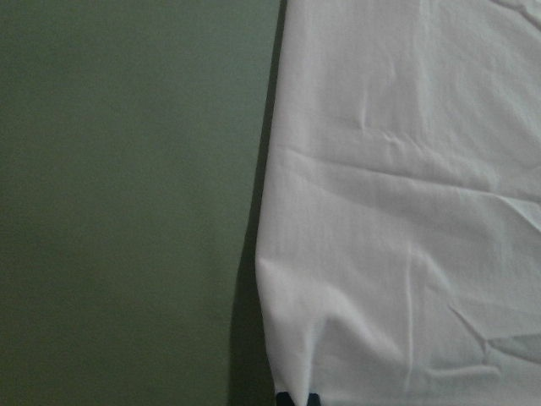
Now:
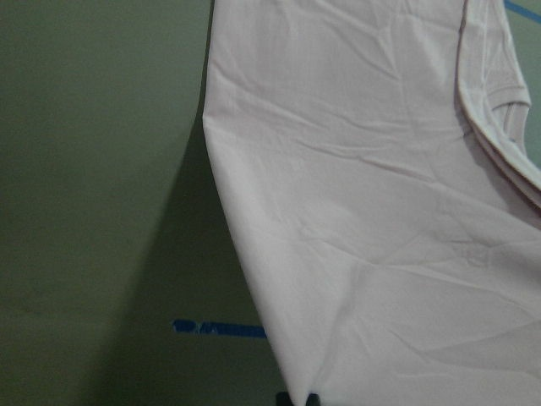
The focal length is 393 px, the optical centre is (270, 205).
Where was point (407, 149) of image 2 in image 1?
out of view
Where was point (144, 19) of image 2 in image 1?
out of view
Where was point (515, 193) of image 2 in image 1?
out of view
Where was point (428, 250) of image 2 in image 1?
out of view
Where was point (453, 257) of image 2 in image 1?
out of view
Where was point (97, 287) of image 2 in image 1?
out of view
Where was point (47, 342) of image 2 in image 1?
out of view
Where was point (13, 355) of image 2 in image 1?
out of view
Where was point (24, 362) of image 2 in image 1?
out of view
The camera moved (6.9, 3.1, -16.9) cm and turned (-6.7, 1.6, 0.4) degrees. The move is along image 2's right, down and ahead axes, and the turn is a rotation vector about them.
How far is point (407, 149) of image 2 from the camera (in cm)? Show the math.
In image 1: out of view, so can't triangulate
Estimated depth ~ 39.2 cm
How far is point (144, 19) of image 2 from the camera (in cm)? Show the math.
In image 1: out of view, so can't triangulate
Estimated depth ~ 33.5 cm
